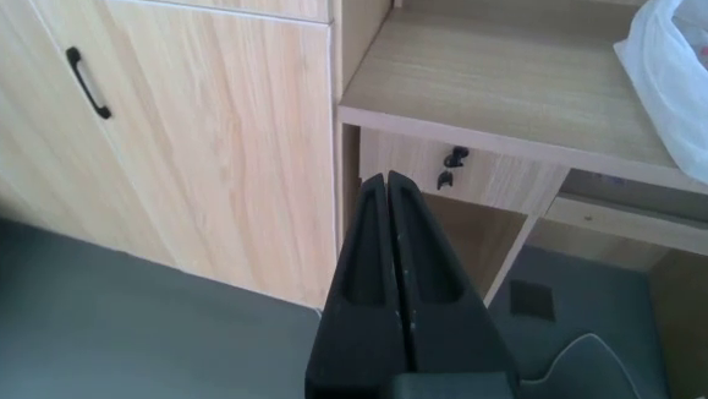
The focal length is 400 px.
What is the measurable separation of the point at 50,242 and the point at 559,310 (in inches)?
54.00

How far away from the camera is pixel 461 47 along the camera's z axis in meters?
0.620

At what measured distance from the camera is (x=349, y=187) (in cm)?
66.4

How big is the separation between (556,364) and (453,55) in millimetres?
777

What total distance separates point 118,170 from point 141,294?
0.403 m

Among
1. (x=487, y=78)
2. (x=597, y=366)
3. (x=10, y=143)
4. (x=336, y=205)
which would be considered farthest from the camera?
(x=597, y=366)

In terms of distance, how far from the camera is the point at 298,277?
85.8 centimetres

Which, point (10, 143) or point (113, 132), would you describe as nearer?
point (113, 132)

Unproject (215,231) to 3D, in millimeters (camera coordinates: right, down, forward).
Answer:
(-275, 65, 806)

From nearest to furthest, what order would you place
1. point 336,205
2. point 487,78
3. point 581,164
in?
point 581,164, point 487,78, point 336,205

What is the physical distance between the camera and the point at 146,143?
2.172 feet

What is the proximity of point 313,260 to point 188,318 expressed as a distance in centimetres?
40.1

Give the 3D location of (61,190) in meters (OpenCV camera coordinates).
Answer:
(-0.630, -0.020, 0.860)

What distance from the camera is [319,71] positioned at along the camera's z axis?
0.484m

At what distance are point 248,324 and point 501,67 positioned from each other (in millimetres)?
774

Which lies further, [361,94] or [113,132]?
[113,132]

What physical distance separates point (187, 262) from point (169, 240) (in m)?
0.082

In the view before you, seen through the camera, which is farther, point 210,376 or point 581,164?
point 210,376

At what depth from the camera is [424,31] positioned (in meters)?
0.651

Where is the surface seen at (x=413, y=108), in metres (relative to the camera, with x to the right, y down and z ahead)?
(0.078, -0.117, 0.520)

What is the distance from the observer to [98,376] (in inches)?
34.67

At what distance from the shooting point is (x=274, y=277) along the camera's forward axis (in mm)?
884

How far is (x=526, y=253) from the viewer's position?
1.149 meters
